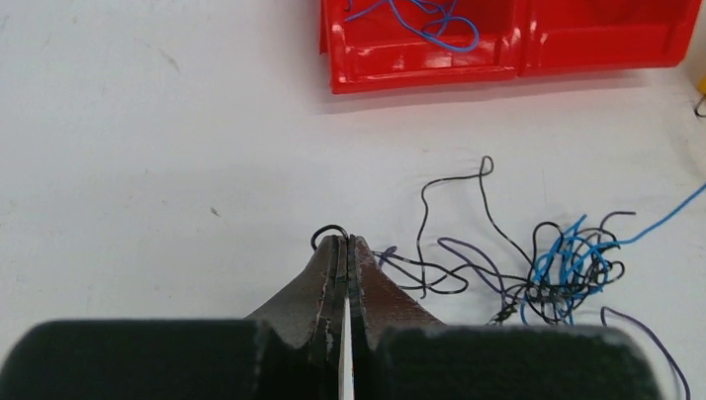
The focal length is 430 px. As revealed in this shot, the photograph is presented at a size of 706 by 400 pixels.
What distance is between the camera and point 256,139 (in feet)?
0.888

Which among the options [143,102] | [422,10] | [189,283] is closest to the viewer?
[189,283]

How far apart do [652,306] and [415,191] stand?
15.0cm

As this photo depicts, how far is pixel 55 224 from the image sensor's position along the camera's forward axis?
0.782 feet

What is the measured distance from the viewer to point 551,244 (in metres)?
0.255

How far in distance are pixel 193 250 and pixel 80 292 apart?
0.200 ft

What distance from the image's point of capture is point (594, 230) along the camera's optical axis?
261 millimetres

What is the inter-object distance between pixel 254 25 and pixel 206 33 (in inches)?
1.39

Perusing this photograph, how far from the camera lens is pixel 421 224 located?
255 mm

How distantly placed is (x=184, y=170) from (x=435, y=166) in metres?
0.156

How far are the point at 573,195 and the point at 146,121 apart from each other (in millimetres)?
277

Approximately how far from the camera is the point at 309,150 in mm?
270

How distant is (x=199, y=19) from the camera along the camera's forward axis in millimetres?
311

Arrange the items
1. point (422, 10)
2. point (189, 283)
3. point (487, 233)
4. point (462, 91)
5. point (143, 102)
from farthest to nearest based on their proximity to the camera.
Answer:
point (422, 10) > point (462, 91) > point (143, 102) > point (487, 233) > point (189, 283)

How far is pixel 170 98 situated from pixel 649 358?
0.325m

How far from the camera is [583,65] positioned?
0.277 m

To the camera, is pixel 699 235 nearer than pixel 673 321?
No

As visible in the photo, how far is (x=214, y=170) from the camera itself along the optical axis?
259 millimetres

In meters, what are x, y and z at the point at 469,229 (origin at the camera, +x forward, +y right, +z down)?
(0.256, 0.069, 0.018)

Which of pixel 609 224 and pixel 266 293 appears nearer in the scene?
pixel 266 293

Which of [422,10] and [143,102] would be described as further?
[422,10]

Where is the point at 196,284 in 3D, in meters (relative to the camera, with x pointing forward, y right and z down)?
(0.230, -0.086, 0.046)

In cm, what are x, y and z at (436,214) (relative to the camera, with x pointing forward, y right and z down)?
(25.8, 5.0, 0.9)
